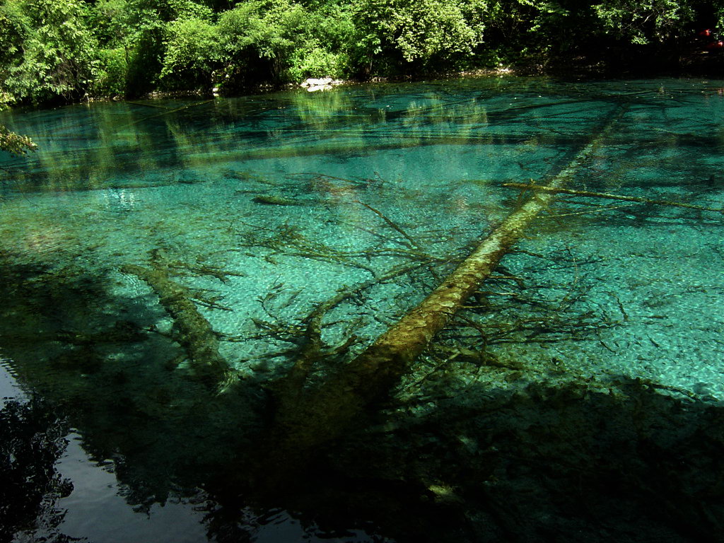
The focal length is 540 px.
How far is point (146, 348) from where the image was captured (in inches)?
157

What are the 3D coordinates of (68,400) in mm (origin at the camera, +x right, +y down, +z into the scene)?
(-1831, 806, 3396)

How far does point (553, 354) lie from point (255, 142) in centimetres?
948

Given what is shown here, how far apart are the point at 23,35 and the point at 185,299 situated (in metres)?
24.1

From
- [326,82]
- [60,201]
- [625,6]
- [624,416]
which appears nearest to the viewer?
[624,416]

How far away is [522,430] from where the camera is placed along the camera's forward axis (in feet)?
9.64

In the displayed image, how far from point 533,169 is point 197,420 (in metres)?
6.19

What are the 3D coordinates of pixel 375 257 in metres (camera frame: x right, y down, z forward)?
(0.13, -0.14, 5.29)

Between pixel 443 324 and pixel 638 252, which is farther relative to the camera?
pixel 638 252

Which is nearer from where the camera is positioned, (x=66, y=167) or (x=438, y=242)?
(x=438, y=242)

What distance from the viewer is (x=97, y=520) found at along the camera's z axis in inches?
98.2

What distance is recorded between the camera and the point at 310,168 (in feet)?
29.7

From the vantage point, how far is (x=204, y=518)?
8.05 feet

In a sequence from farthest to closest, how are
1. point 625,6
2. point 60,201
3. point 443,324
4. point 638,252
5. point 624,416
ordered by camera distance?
point 625,6 → point 60,201 → point 638,252 → point 443,324 → point 624,416

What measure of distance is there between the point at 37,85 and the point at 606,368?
85.8 ft

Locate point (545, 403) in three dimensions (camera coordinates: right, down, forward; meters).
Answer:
(1.06, 0.76, 3.13)

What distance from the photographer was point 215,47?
2225 centimetres

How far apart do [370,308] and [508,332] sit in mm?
1100

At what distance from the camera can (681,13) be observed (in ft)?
52.4

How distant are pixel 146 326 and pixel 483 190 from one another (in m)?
4.55

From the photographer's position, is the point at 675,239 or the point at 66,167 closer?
the point at 675,239

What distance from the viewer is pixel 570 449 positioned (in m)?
2.77

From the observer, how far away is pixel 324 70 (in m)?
23.5
